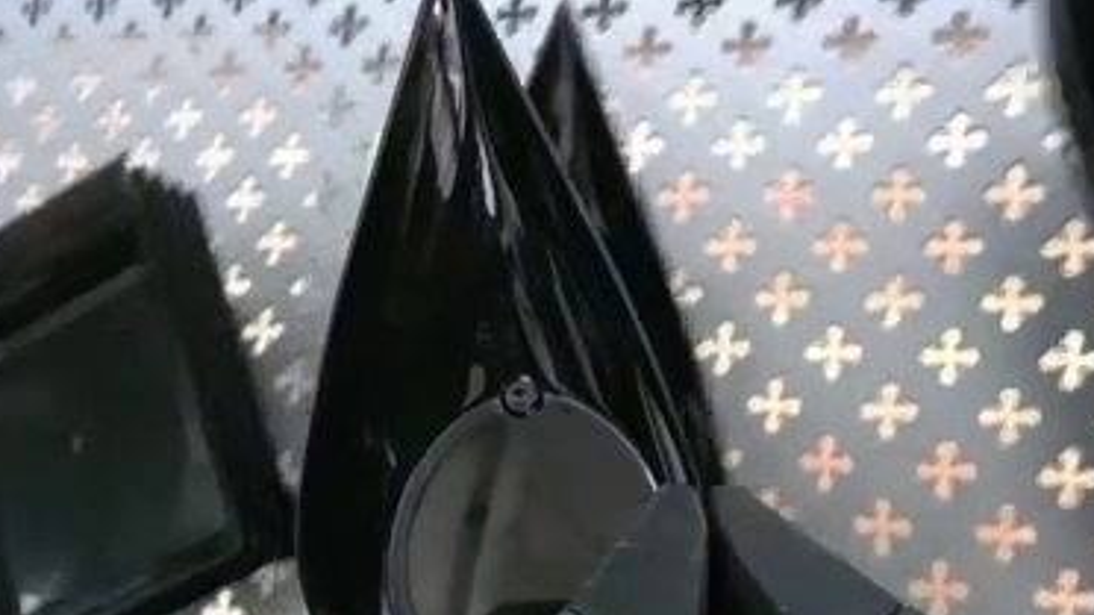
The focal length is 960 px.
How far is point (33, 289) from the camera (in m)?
0.151
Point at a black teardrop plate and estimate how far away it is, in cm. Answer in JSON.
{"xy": [498, 448], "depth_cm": 12.6}
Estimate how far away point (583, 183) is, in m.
0.128
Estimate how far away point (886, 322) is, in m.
0.138
